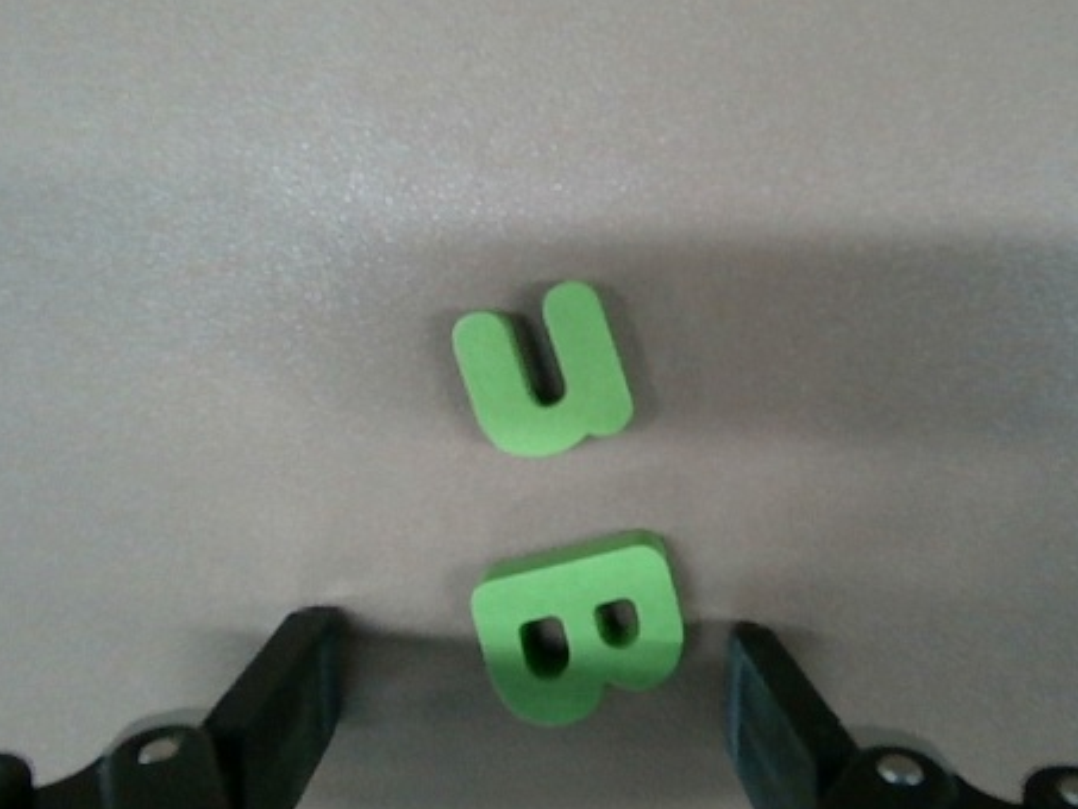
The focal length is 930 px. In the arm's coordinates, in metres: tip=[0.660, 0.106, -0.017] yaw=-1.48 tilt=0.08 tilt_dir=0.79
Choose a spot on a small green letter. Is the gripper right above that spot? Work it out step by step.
Small green letter: pixel (584, 617)
Going straight down, the gripper lands at: (537, 677)
Gap right in the picture ≈ 0.011 m
Gap up in the picture ≈ 0.018 m
Picture right, in the arm's axes = (cos(yaw), sin(yaw)) = (cos(-1.48), sin(-1.48)) = (0.091, -0.996)
Picture up, in the arm's axes = (-sin(yaw), cos(yaw)) = (0.996, 0.091)
Move = gap right · picture right + gap up · picture up = 0.011 · (0.091, -0.996) + 0.018 · (0.996, 0.091) = (0.019, -0.009) m
Target = tip + move = (0.660, 0.106) + (0.019, -0.009) = (0.679, 0.097) m
Length of the move = √(0.019² + (-0.009)²) = 0.021 m
Lined up (within 0.02 m)? 0.021 ≥ 0.02, so no
